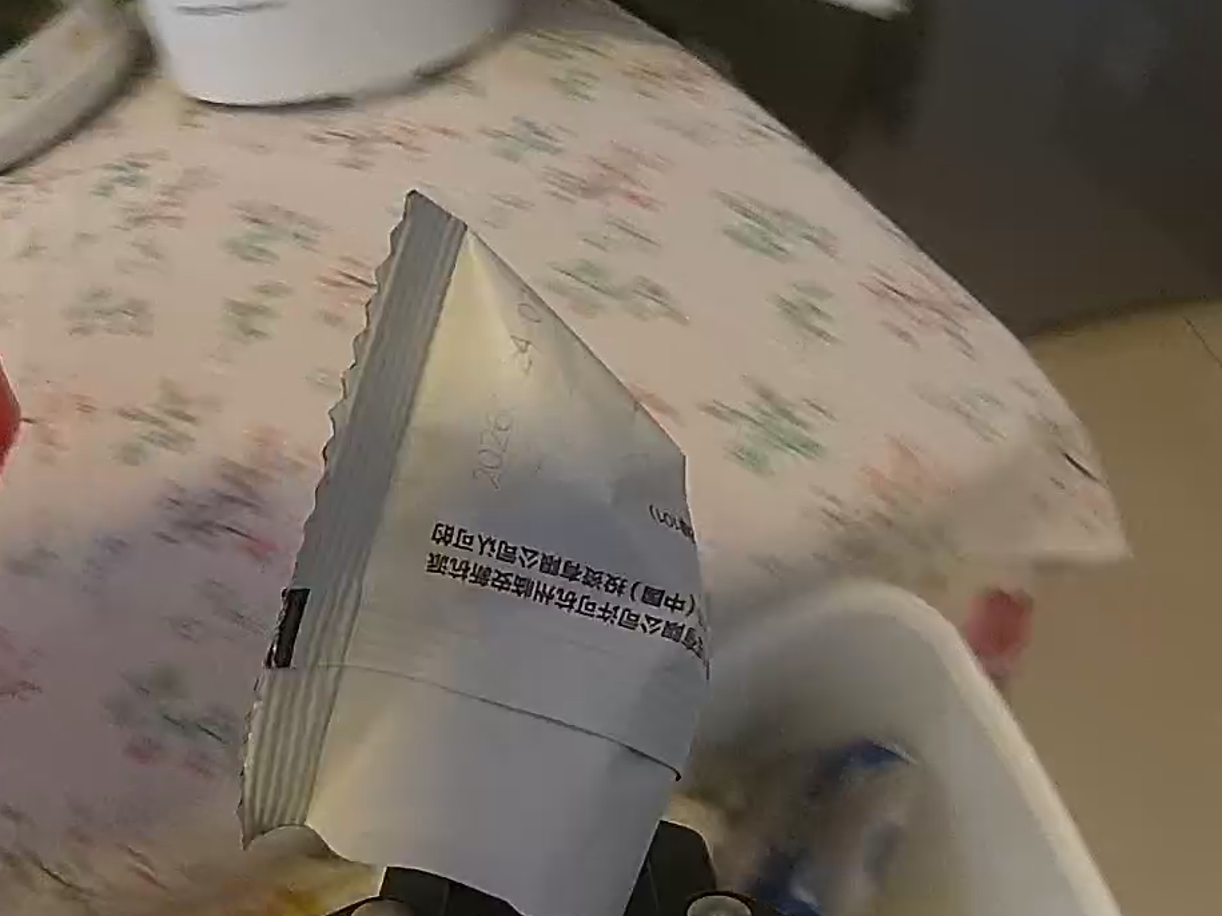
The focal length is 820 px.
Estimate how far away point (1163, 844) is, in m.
0.46
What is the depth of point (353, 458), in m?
0.09
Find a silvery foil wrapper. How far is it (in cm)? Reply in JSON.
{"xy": [490, 588], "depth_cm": 8.5}
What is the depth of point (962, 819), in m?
0.29
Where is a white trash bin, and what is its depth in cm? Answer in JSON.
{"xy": [1049, 815], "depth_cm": 24.6}
